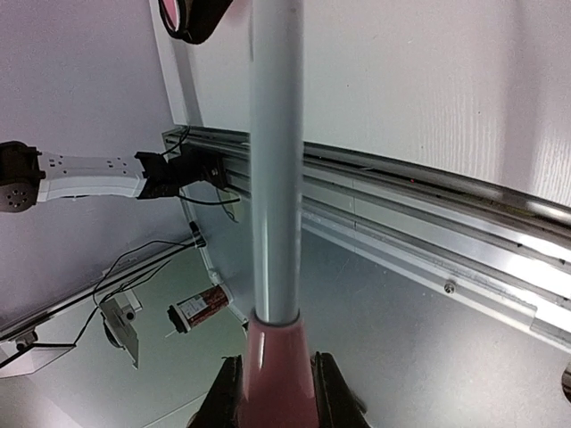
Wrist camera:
Prompt: i need the depth for the surface at (x=190, y=83)
Report lengths in m.
Response: 0.55

Prompt: depth from camera for the surface at (x=359, y=293)
Report lengths in m.
Response: 0.37

Prompt: What is the distance between the surface at (x=119, y=383) and the surface at (x=359, y=293), measured point to point (m)?
Response: 0.98

Prompt: The surface at (x=383, y=68) to the surface at (x=70, y=295), how far (m)?
Response: 0.84

